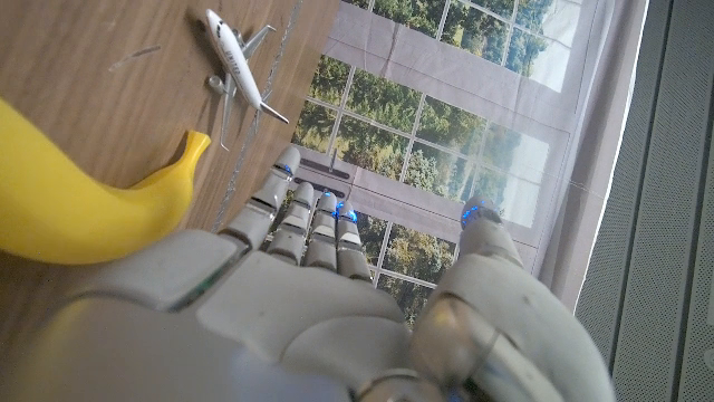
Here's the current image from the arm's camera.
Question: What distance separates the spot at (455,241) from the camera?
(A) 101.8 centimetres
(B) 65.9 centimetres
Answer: B

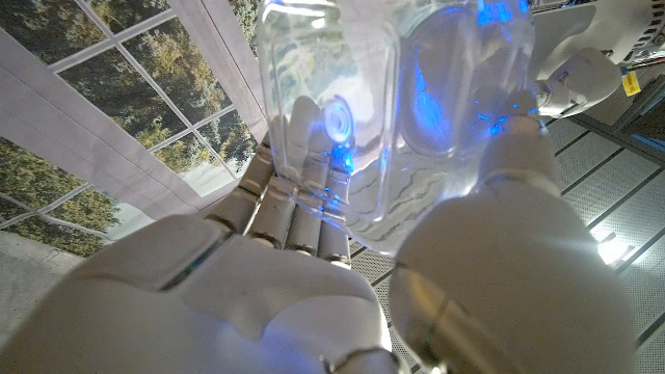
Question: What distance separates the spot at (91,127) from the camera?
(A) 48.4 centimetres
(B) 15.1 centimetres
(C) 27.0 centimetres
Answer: A

